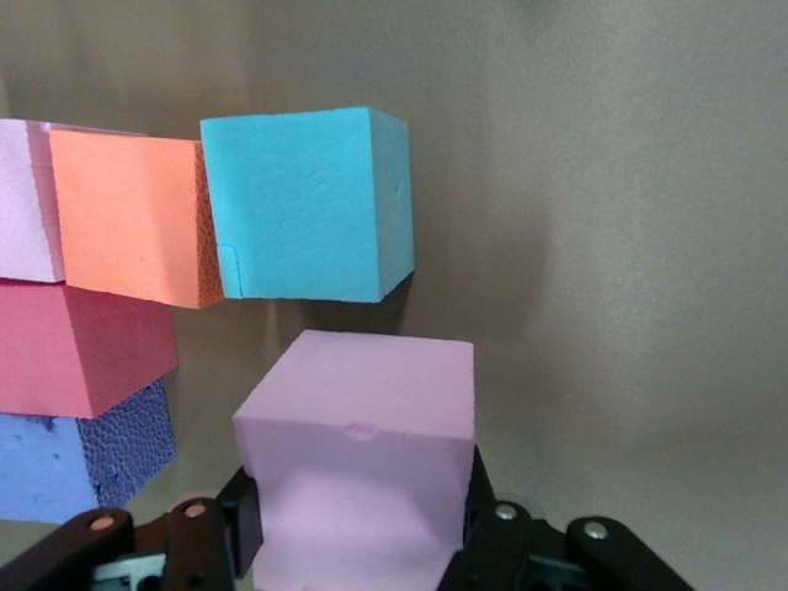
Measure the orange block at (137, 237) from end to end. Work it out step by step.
Physical size: about 5.9 cm
Endpoints: (126, 135), (145, 300)
Size in pixels = sqrt((145 - 126)^2 + (300 - 135)^2) = 166 px
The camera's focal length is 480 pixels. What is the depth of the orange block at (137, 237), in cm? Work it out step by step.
Depth = focal length * physical size / size in pixels = 480 * 5.9 / 166 = 17.1 cm
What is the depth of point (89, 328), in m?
0.199
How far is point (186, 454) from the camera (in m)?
0.273
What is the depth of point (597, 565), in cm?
9.5
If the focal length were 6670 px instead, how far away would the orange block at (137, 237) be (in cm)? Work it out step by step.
Depth = focal length * physical size / size in pixels = 6670 * 5.9 / 166 = 237.1 cm
